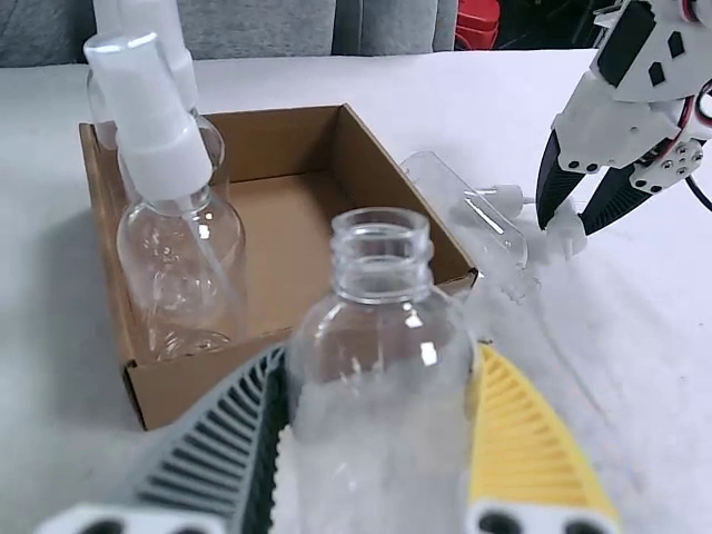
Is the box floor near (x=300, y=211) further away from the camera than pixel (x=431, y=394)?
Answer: Yep
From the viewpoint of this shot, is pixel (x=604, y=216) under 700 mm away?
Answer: Yep
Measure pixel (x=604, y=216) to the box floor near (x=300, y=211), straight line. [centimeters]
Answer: 21.7
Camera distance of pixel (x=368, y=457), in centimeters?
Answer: 11.2
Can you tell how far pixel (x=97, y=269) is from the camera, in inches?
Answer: 12.3
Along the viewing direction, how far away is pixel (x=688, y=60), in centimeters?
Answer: 24.4
